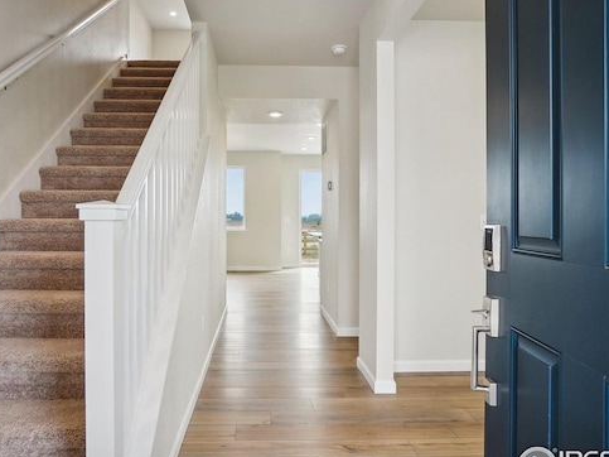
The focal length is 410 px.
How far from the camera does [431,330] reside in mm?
3254

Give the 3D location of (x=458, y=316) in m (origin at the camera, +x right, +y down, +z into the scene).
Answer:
(1.18, 0.68, 3.28)

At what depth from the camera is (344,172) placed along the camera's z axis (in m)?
4.27

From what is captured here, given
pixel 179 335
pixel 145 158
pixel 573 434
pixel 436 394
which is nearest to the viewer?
pixel 573 434

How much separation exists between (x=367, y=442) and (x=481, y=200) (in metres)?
2.05

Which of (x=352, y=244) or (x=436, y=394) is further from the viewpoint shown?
(x=352, y=244)

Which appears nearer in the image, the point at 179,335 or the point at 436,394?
the point at 179,335

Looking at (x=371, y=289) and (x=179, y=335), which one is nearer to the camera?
(x=179, y=335)

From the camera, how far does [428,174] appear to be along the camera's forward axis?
3.24m

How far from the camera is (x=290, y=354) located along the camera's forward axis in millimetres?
3523

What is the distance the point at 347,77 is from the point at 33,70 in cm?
280

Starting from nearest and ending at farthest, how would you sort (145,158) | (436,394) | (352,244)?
1. (145,158)
2. (436,394)
3. (352,244)

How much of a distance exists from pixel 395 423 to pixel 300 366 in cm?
104

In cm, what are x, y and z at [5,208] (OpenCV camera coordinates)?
(-192, -13, 247)

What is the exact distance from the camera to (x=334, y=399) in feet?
8.60

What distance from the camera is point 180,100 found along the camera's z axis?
2276 mm

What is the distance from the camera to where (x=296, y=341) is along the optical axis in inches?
154

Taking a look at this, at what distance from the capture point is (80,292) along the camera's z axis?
6.79ft

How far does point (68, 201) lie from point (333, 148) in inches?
111

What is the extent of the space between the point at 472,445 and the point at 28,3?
12.7ft

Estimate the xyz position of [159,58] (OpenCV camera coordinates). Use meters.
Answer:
(-2.54, -2.95, 7.02)

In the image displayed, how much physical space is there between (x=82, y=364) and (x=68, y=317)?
349mm

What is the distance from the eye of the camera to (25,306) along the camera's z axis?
188 centimetres
